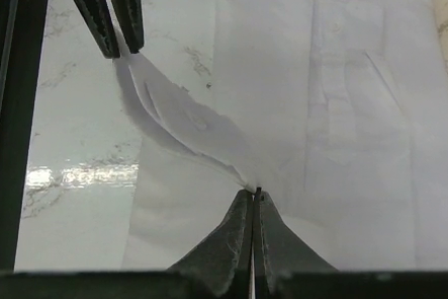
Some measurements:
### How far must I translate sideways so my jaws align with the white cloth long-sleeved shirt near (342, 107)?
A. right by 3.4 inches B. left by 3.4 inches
A.

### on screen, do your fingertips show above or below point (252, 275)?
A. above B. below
A.

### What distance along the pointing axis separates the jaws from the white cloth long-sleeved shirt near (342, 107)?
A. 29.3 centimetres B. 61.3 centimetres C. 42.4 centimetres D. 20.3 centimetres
D.

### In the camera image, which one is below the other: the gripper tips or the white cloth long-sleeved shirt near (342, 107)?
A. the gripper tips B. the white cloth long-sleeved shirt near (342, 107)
A.

